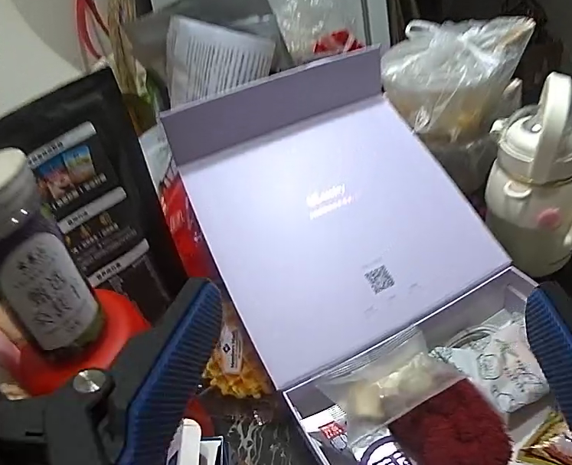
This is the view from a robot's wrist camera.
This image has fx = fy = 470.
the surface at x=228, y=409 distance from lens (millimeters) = 389
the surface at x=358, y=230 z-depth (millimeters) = 394
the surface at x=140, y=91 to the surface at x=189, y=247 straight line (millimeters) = 263
